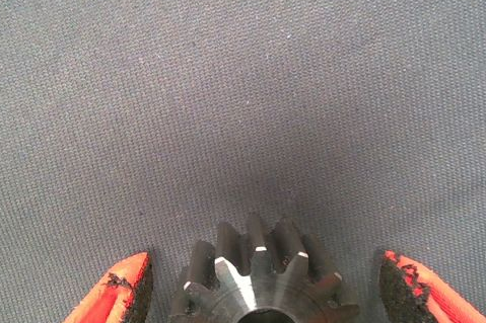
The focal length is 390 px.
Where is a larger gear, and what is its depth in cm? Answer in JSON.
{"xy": [260, 320], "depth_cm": 8.9}
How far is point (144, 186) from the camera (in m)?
0.101
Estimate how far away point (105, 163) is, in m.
0.100
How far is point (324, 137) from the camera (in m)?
0.099
